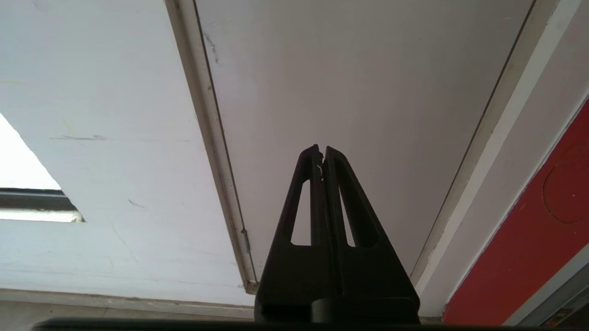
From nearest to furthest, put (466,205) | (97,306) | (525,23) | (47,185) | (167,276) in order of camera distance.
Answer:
(525,23) → (466,205) → (47,185) → (167,276) → (97,306)

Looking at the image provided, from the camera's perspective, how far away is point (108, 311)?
115.0cm

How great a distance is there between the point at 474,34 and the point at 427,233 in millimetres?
509

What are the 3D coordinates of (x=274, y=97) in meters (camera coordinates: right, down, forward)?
(-0.041, -0.133, 0.567)

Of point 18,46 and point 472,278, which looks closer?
point 18,46

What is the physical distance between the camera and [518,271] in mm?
611

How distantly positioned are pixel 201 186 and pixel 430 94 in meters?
0.523

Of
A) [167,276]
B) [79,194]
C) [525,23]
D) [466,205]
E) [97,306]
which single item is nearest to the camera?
[525,23]

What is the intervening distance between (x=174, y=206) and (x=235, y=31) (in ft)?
1.527

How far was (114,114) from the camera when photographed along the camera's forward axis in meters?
0.583

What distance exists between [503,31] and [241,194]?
2.013 feet

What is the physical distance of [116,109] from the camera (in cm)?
57.4

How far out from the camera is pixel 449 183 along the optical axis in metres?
0.670

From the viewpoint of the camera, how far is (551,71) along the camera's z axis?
45.9 centimetres

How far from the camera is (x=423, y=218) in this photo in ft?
2.461

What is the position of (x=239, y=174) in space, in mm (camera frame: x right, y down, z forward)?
(-132, 18, 705)

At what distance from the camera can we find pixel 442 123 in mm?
574

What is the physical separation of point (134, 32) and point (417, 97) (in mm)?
499

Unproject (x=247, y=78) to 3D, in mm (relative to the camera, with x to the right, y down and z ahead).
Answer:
(-89, -164, 546)

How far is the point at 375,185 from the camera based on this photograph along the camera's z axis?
2.268ft

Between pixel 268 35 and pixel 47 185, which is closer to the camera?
pixel 268 35

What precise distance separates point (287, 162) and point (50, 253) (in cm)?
89.4

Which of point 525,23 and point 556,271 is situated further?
point 556,271
